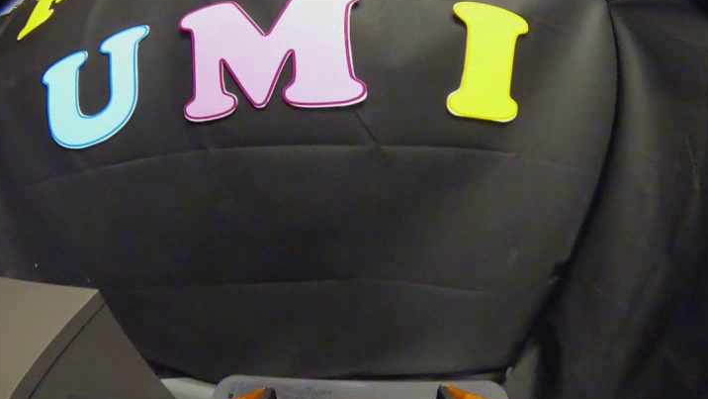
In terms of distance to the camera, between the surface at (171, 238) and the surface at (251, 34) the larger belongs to the surface at (171, 238).
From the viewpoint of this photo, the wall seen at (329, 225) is 61.9 cm away.
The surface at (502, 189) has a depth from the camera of 59.5 cm.
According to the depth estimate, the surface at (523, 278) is 67.1 cm from the camera.
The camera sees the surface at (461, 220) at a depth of 61.7 cm.
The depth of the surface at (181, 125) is 54.0 cm.
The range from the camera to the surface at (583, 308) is 59.5 cm.
